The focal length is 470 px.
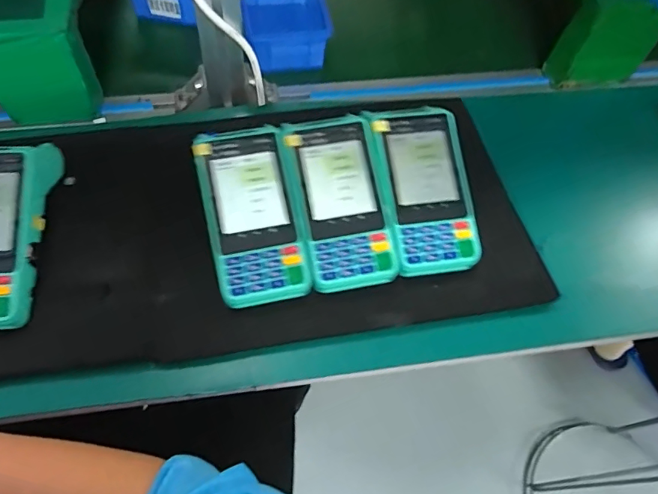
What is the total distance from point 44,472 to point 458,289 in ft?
1.169

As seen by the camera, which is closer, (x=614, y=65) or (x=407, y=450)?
(x=614, y=65)

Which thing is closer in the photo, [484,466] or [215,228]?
[215,228]

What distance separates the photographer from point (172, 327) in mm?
378

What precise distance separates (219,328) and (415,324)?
6.54 inches

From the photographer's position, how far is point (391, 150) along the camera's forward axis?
0.429 meters

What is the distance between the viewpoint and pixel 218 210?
38.7 centimetres

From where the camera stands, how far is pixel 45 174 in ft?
1.331

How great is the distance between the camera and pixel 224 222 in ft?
1.266

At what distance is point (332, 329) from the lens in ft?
1.312

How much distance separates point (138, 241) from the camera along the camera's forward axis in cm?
40.5

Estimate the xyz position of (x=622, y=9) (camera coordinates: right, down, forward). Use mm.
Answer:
(302, -246, 510)

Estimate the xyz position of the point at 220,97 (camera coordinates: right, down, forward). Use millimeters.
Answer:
(-118, -162, 502)

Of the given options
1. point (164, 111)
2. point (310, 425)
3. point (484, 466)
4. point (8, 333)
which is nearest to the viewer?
point (8, 333)

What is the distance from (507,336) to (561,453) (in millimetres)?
886

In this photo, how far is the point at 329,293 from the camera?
1.335ft

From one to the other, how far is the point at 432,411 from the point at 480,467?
15.3 centimetres

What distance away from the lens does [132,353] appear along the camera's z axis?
36.6 centimetres

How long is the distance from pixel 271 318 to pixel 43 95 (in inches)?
12.92

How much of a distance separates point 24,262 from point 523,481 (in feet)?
3.753

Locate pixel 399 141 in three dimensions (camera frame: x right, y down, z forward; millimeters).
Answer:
(63, -95, 432)

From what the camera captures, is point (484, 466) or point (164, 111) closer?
point (164, 111)

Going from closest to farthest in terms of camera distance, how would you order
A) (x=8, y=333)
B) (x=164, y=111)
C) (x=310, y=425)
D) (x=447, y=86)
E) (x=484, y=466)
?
(x=8, y=333) → (x=164, y=111) → (x=447, y=86) → (x=484, y=466) → (x=310, y=425)
